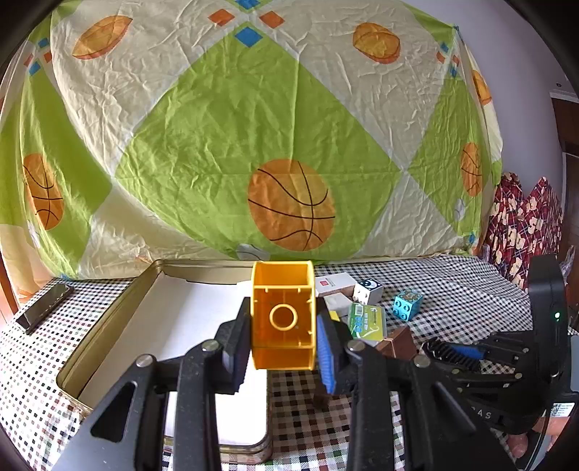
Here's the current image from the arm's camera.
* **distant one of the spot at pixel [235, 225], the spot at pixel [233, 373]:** The spot at pixel [235, 225].
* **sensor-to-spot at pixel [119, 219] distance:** 0.318 metres.
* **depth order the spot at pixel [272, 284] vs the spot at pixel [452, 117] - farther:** The spot at pixel [452, 117].
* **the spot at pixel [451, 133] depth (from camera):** 0.383 metres.
